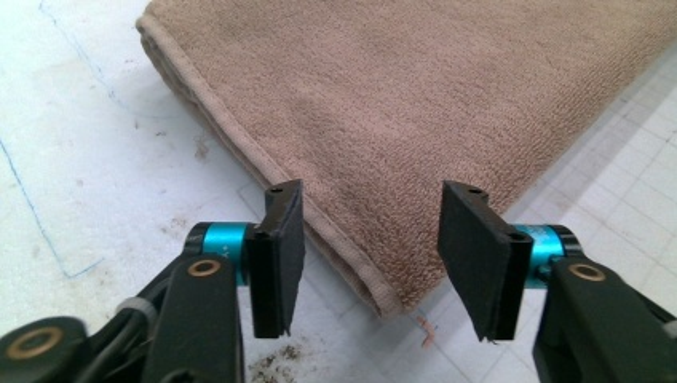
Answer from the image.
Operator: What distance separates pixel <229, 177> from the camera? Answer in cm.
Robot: It's about 15.9cm away.
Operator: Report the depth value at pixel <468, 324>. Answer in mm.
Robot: Depth: 128mm.
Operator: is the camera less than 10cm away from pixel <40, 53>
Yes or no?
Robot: No
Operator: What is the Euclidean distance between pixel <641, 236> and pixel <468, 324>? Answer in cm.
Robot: Just about 9.5cm.
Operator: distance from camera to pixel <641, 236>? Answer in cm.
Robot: 15.3cm, roughly.
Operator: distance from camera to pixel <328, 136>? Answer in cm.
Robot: The depth is 15.2cm.
